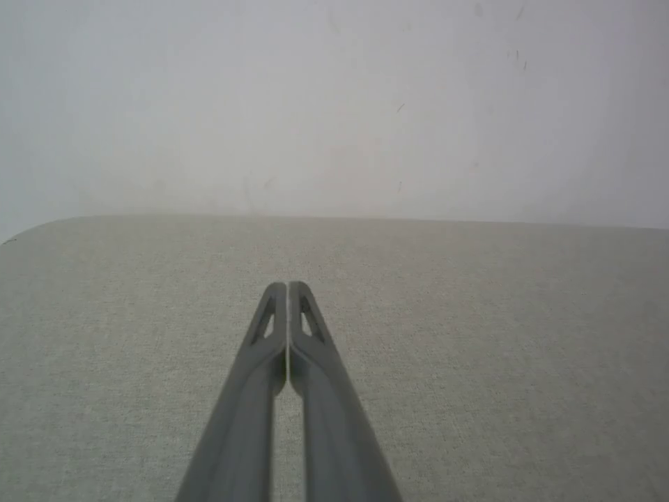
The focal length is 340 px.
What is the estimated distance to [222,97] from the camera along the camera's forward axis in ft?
1.577

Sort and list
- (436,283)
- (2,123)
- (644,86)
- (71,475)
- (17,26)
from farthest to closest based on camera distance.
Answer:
(644,86), (2,123), (17,26), (436,283), (71,475)

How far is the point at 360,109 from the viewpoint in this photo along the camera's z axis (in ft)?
1.720

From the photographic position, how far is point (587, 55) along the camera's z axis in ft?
1.746

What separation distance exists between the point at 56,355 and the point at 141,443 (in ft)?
0.336

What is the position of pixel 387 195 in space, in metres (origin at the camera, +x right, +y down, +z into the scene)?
(0.092, -0.098, 0.621)

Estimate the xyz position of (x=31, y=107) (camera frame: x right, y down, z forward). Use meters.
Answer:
(-0.441, -0.210, 0.440)

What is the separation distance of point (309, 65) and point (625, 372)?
0.478m

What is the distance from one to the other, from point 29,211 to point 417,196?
0.679m

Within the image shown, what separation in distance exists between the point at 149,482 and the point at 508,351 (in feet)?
0.787

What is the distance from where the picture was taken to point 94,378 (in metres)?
0.207

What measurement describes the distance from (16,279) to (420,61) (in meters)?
0.563

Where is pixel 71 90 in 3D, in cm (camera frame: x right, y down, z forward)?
(-37.4, -23.0, 43.8)

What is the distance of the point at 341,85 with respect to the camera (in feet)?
1.640

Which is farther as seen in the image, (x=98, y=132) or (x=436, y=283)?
(x=98, y=132)

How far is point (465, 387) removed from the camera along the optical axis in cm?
22.8

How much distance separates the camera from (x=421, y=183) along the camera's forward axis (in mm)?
617

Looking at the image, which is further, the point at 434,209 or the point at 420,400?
the point at 434,209

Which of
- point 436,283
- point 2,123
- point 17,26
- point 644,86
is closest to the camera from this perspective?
point 436,283

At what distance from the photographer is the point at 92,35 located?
40.7cm

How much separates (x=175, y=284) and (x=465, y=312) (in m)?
0.243

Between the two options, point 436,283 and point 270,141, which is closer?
point 436,283

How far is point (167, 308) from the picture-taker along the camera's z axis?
26.3 centimetres
